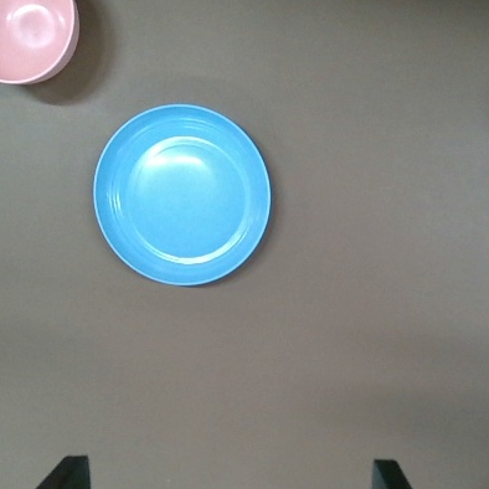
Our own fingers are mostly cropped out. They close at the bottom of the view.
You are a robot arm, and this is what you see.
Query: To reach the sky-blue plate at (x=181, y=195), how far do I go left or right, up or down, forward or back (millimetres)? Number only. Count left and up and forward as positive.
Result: (+84, +129, +407)
